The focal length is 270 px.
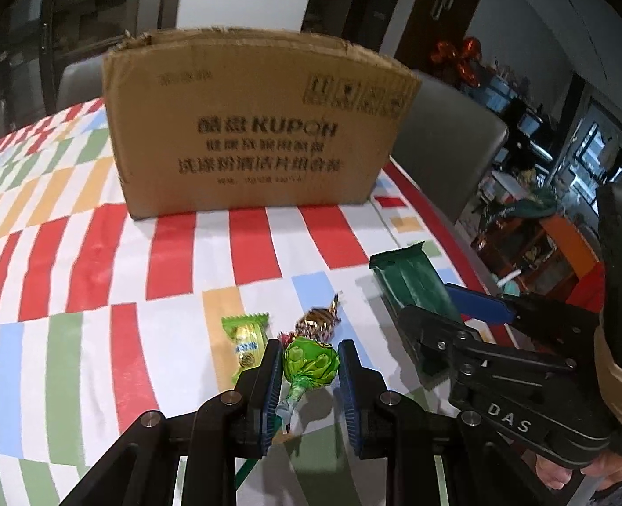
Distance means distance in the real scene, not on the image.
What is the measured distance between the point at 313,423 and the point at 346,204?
0.204m

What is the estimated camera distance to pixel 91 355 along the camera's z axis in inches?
4.96

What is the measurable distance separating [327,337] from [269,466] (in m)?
0.090

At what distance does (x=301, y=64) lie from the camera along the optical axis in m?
0.144

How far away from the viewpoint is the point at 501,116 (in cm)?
241.1

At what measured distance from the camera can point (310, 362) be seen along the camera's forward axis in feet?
0.347

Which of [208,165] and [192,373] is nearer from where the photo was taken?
[192,373]

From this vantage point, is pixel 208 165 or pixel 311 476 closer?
pixel 311 476

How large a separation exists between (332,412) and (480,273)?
0.229 meters

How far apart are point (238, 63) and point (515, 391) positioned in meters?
0.220

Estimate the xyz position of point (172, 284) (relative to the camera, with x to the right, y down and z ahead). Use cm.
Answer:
(-10.0, 2.1, 17.7)

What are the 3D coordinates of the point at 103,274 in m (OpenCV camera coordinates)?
(-0.163, 0.012, 0.166)

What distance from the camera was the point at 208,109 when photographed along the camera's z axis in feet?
0.497

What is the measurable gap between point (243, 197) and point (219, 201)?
21 millimetres

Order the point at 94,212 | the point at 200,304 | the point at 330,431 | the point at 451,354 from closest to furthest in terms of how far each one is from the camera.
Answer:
the point at 451,354, the point at 330,431, the point at 200,304, the point at 94,212

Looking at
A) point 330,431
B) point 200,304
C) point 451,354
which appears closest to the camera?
point 451,354

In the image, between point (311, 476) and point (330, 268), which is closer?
point (311, 476)

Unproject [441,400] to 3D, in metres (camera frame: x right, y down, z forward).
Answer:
(0.098, 0.108, 0.163)

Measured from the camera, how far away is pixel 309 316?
16.9 centimetres

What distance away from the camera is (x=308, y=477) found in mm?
116

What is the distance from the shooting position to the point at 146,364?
136mm

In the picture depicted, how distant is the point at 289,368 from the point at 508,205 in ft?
1.934

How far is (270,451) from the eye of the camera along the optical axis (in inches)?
4.81
